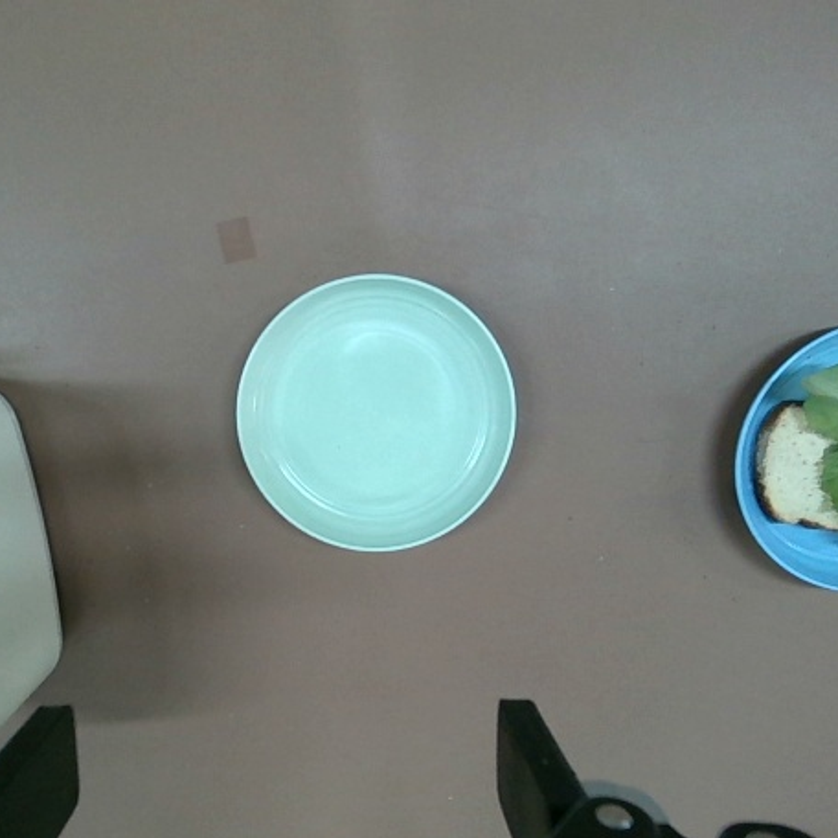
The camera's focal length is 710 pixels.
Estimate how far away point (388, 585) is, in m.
0.556
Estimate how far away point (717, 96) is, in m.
0.485
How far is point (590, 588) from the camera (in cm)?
54.9
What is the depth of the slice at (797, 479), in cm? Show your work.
Physical size ≈ 8.5 cm
Edges: (779, 414), (810, 523)
Size in pixels = √((810 − 779)² + (523 − 414)²) = 113 px
Distance = focal length × physical size / size in pixels = 710 × 8.5 / 113 = 53.4 cm
